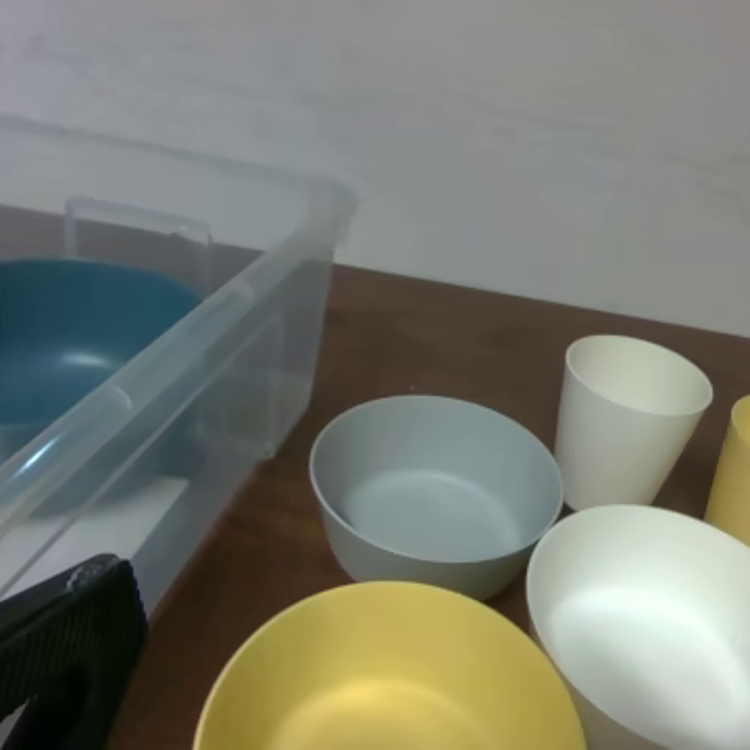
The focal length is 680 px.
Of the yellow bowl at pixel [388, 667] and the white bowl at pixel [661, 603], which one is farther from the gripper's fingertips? The white bowl
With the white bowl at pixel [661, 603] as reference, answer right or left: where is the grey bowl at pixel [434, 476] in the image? Left
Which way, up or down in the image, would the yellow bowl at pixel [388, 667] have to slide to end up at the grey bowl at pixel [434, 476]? Up
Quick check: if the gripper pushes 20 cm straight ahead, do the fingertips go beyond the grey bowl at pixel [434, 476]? No
